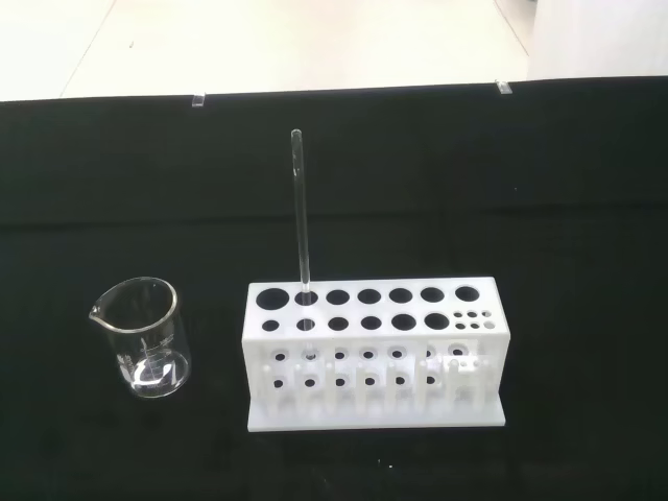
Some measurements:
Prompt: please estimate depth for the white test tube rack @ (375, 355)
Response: 55.7 centimeters

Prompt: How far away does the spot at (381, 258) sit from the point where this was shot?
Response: 74.6 centimeters

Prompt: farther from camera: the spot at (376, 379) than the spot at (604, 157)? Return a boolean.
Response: false

